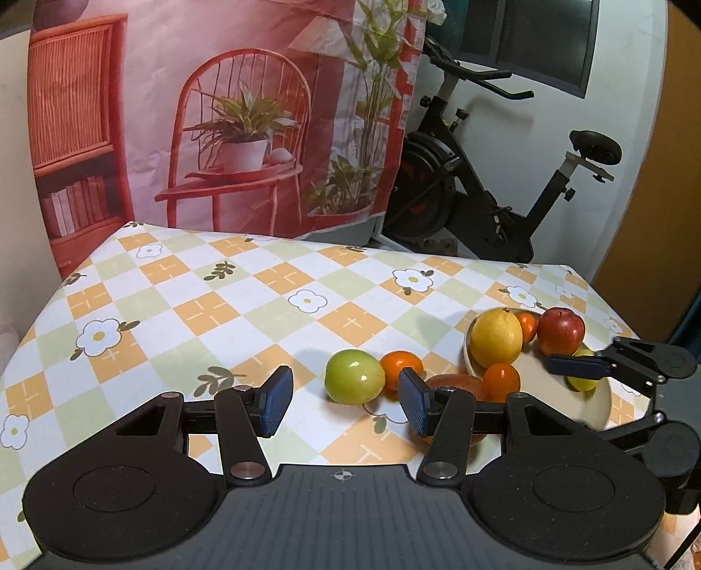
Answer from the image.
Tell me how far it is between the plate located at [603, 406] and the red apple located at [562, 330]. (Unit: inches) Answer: 4in.
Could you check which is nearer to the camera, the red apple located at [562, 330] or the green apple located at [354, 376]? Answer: The green apple.
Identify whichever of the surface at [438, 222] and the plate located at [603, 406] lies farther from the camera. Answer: The surface at [438, 222].
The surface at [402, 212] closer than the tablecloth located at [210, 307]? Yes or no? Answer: No.
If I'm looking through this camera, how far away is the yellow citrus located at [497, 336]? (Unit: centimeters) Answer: 28cm.
